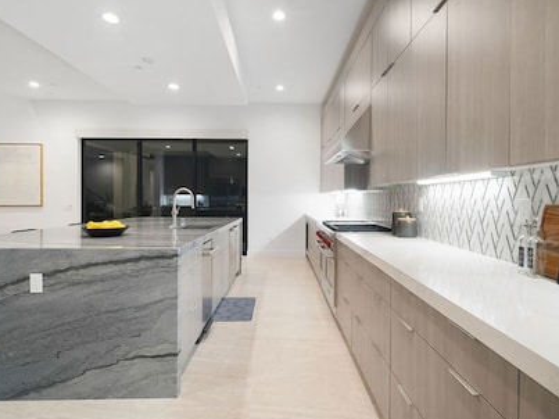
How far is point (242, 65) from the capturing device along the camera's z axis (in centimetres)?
495

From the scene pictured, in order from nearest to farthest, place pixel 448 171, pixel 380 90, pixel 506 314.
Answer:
pixel 506 314 → pixel 448 171 → pixel 380 90

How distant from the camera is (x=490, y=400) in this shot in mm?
881

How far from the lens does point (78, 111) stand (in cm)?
665

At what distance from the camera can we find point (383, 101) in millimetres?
2696

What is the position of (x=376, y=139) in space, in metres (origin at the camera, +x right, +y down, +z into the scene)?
(0.85, -0.61, 2.91)

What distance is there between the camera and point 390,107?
8.28ft

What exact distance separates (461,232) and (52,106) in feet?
24.2

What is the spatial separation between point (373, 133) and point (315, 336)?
1.87 m

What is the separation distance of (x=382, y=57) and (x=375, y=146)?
0.72m

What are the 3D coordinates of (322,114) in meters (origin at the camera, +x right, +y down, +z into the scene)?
(0.86, -1.85, 6.56)

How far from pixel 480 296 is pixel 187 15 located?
3278 mm

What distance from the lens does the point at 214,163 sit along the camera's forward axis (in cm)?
683

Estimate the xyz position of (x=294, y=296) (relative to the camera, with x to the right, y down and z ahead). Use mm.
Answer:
(205, 1065, 4262)

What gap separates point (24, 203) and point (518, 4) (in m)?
7.82

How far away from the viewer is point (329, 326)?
3253 mm

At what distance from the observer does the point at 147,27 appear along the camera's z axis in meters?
3.39

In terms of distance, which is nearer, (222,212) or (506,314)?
(506,314)

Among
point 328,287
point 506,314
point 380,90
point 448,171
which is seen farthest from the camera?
point 328,287

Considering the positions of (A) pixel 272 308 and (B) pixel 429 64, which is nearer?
(B) pixel 429 64

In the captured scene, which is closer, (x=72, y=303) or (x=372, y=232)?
(x=72, y=303)

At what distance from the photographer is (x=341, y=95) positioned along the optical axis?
15.3ft

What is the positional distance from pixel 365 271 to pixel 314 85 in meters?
4.27
